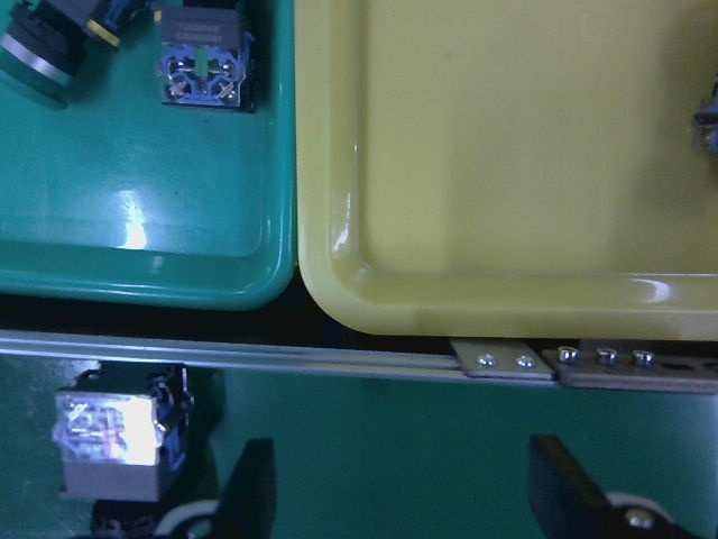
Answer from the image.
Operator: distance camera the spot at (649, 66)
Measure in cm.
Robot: It's about 23.5 cm away.
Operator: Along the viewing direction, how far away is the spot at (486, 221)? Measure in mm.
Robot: Roughly 249 mm.
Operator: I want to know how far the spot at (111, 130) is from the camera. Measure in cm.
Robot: Approximately 24.8 cm.
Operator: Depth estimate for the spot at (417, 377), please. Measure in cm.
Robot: It's roughly 19.3 cm from the lens.
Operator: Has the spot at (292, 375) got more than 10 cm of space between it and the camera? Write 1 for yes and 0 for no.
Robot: 1
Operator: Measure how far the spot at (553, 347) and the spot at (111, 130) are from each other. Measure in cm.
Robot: My estimate is 22.8 cm.
